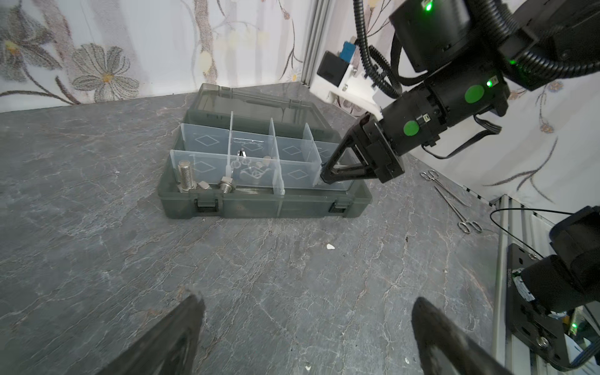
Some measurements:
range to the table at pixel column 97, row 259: 21.6 centimeters
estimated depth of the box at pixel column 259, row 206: 28.4 centimeters
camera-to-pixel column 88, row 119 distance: 34.6 centimeters
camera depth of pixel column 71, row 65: 36.4 centimeters
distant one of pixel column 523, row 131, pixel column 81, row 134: Pixel column 523, row 131
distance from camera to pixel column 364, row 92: 23.4 centimeters
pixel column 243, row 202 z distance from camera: 27.1 centimeters
